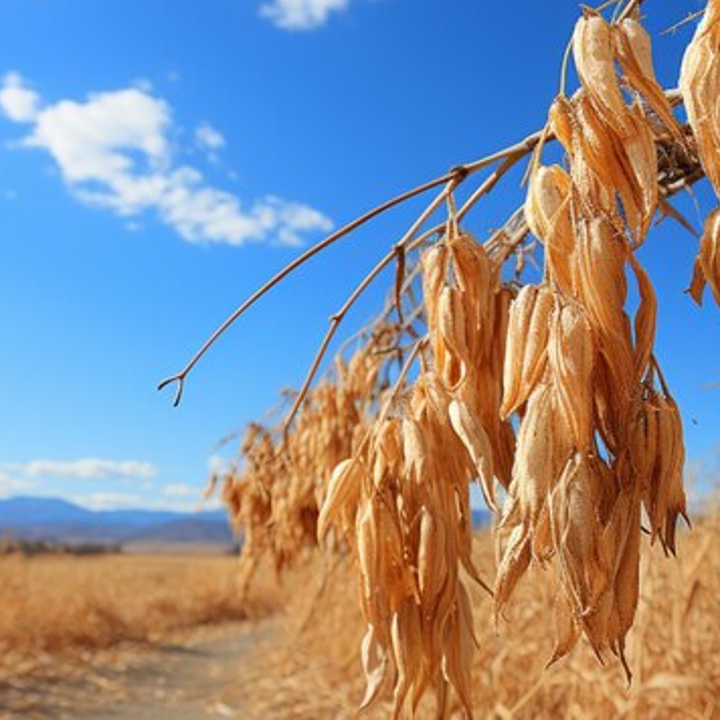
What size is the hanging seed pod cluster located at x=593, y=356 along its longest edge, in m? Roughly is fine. It measures roughly 0.15 m.
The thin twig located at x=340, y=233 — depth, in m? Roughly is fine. Around 0.40 m.
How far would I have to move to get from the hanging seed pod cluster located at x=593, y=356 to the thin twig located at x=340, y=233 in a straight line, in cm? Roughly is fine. Around 12 cm, point to point.
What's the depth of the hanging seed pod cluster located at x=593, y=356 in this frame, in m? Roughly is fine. It's roughly 0.30 m from the lens.
